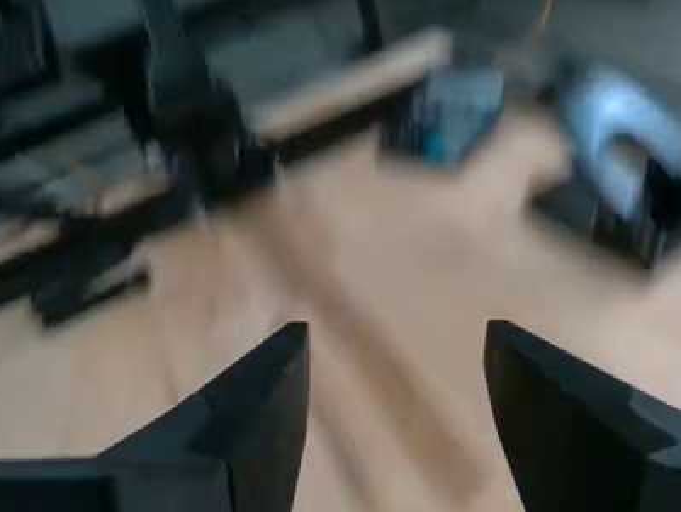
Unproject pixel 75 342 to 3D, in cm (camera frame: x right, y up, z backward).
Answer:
(-26.6, -8.7, -55.7)

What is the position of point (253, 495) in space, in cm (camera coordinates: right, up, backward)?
(-1.0, -2.9, -6.7)

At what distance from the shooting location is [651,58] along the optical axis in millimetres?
2250

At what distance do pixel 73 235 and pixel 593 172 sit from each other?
570mm

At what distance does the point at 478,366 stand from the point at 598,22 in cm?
273.6

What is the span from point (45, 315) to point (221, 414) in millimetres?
587

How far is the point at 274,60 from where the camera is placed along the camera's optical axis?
3.239 meters

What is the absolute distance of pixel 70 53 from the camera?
86.3 centimetres

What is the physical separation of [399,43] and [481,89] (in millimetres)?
2518

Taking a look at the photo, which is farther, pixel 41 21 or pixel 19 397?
pixel 41 21

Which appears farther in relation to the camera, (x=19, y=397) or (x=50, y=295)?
(x=50, y=295)

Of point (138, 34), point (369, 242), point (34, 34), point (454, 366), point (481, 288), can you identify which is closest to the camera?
point (454, 366)

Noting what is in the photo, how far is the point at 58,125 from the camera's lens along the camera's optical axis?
2.927 feet

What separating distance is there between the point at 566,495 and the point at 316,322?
42.7cm

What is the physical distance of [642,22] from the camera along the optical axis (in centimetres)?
248.5

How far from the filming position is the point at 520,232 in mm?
516

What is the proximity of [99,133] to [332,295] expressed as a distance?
2.062 ft

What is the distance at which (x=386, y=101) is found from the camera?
73.4cm

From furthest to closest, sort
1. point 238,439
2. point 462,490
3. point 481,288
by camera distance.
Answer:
point 481,288, point 462,490, point 238,439

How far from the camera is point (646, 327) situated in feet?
1.347

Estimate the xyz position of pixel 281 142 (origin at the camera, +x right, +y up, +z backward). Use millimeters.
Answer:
(-76, 148, -716)

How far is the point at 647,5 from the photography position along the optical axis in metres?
2.602

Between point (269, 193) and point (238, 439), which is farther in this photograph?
point (269, 193)
